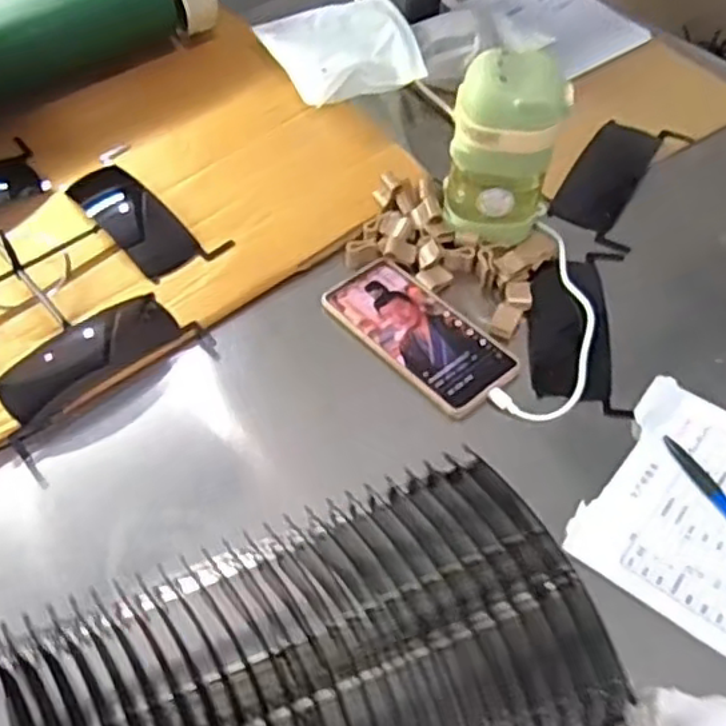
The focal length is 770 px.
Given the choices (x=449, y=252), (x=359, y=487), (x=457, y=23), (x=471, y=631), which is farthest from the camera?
(x=457, y=23)

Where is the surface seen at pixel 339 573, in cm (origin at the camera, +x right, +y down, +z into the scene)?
(-1.6, 14.1, 51.0)

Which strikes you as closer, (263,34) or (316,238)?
(316,238)

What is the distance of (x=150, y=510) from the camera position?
0.55 meters

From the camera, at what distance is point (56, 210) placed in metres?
0.70

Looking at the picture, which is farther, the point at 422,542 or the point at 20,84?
the point at 20,84

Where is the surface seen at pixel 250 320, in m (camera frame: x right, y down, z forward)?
(-0.098, -0.036, 0.657)

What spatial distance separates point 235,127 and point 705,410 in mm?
501

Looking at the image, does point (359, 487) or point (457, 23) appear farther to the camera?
point (457, 23)

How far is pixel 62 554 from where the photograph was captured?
0.51 metres

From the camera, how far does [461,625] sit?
0.49 metres

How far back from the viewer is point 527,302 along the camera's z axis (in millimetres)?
657

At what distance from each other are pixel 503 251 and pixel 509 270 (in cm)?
1.9

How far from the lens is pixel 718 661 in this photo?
0.48 m

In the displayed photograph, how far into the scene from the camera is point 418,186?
2.358 feet

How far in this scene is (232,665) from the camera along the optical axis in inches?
18.62

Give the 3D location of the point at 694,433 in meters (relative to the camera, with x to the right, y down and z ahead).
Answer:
(0.244, 0.053, 0.592)

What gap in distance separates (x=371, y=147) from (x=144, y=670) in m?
0.52

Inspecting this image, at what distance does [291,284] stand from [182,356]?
118mm

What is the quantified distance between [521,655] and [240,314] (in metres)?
0.35

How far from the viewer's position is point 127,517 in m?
0.54

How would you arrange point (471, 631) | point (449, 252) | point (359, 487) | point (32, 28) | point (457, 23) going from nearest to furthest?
point (471, 631)
point (359, 487)
point (449, 252)
point (32, 28)
point (457, 23)

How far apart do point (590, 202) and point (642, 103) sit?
11.8cm
